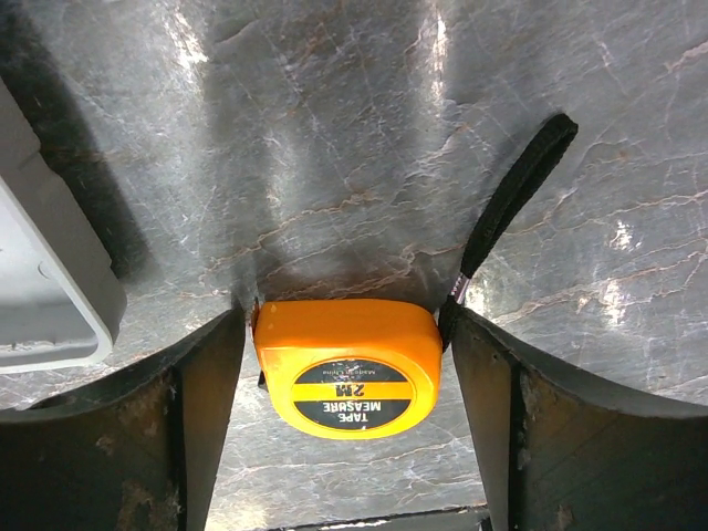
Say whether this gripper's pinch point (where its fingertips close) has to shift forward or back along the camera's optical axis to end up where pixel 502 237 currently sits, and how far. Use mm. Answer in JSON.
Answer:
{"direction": "back", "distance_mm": 19}

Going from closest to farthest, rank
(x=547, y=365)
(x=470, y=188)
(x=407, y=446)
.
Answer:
1. (x=547, y=365)
2. (x=470, y=188)
3. (x=407, y=446)

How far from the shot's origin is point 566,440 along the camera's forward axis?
7.2 cm

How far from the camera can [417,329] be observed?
5.41 inches

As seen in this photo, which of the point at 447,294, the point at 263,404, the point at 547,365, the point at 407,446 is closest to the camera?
the point at 547,365

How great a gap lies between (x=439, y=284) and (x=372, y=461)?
11.8 centimetres

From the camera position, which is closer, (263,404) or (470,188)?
(470,188)

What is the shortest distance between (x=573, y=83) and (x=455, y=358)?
0.088m

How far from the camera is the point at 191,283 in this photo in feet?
0.466

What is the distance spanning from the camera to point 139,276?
0.140 metres

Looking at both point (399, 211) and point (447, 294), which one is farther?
point (447, 294)

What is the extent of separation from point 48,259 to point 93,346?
3.4 cm

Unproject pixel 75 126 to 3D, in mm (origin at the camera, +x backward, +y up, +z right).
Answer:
(-109, 36, -70)

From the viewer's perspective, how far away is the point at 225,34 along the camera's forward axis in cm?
9.6

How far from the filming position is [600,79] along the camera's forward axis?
0.336ft

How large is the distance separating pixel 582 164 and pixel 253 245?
0.096 metres

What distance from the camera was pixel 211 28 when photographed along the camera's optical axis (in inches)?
3.77

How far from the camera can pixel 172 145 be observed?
113 millimetres

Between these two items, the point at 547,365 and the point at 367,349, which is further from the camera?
the point at 367,349

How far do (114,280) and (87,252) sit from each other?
14 millimetres

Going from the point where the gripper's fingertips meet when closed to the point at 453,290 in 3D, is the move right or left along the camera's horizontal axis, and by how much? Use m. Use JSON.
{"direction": "right", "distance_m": 0.036}

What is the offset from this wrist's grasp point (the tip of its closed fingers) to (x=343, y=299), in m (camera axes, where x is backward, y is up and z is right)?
(0.003, 0.007, -0.001)

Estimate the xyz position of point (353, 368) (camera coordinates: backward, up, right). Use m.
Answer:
(-0.137, -0.032, 0.000)

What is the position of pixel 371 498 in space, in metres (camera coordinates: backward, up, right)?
(-0.240, -0.129, 0.011)

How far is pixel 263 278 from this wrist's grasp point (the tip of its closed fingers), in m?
0.031

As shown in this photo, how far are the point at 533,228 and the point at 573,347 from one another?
0.061 meters

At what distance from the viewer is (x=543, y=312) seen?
0.494 feet
